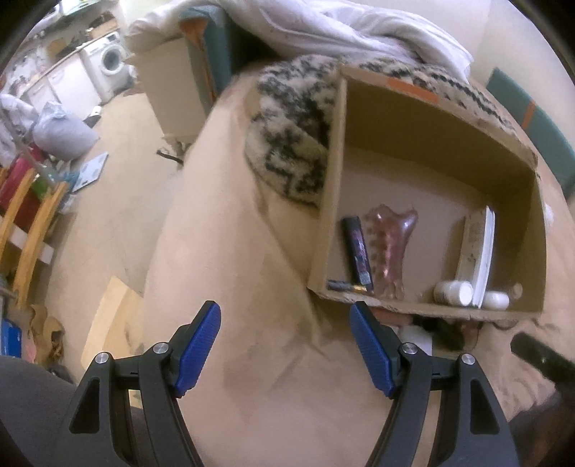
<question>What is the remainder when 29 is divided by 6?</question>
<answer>The remainder is five.</answer>
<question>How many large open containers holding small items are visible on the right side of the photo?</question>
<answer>There is one such container.</answer>
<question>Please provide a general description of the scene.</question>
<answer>The view looks down on a cloth-covered surface in what appears to be a household room. Small objects lie in and beside an open container on the right, while bedding and a patterned fuzzy textile are visible behind it. Dark parts of a gripper extend into the foreground, and the floor with some clutter is visible on the left.</answer>
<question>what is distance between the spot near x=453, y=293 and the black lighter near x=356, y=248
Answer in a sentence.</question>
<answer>A string stretched from the spot near x=453, y=293 to the black lighter near x=356, y=248 would measure 4.7 inches.</answer>
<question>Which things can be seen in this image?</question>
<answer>The image shows a brown open box, several small white, black and reddish-brown items, beige fabric, a fuzzy grey and black textile, white bedding and dark gripper parts.</answer>
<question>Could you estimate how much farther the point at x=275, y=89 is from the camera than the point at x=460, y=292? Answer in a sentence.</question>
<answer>The range offset of the point at x=275, y=89 beyond the point at x=460, y=292 is 2.9 inches.</answer>
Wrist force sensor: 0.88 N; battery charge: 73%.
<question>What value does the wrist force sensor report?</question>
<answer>The wrist force sensor reports 0.88 N.</answer>
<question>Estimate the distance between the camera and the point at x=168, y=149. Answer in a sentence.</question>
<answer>The point at x=168, y=149 has a depth from the camera of 38.3 inches.</answer>
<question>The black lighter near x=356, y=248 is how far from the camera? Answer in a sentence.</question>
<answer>The depth at the black lighter near x=356, y=248 is 8.6 inches.</answer>
